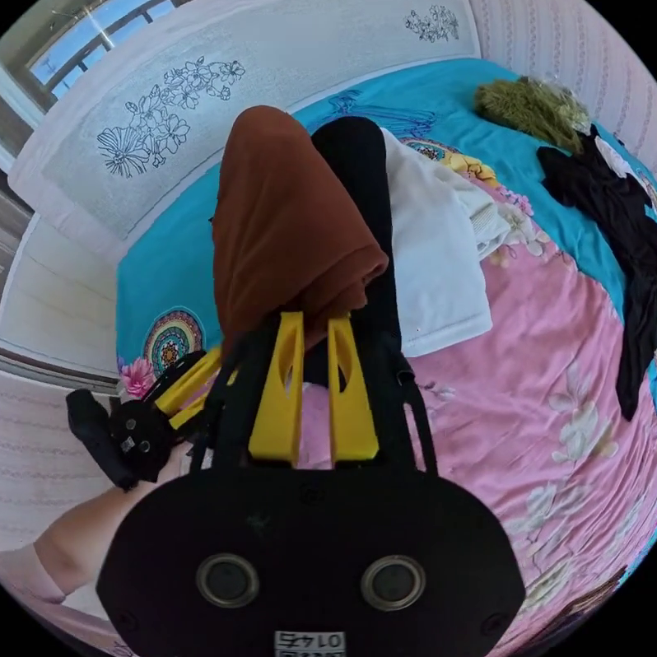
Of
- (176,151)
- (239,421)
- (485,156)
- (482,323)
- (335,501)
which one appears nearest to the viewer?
(335,501)

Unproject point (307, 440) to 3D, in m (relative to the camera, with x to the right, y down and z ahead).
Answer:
(-0.023, 0.129, 0.251)

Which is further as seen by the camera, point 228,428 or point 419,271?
point 419,271

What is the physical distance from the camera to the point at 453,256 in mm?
198

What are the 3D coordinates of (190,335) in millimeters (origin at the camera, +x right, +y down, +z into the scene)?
(-223, 14, 334)

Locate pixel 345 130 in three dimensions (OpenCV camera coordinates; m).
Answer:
(0.021, -0.206, 0.188)

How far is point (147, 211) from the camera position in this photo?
1.378ft

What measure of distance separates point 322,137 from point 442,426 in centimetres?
34.5

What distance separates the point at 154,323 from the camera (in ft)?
1.181

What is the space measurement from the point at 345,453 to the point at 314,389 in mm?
209

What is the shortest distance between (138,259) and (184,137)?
12.27 inches

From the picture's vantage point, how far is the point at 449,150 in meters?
0.325

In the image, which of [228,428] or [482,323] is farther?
[482,323]

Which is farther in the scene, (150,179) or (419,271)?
(150,179)

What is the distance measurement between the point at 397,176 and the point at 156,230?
0.540 meters

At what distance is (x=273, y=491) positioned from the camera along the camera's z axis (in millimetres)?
46

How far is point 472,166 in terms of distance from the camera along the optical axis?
0.994 ft

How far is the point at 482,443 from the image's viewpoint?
0.681 ft

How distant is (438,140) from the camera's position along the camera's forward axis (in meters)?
0.339

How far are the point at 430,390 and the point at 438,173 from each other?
23.4 cm

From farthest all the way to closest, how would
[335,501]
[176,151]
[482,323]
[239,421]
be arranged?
[176,151], [482,323], [239,421], [335,501]

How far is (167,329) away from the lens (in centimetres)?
34.9

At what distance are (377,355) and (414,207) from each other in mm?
169
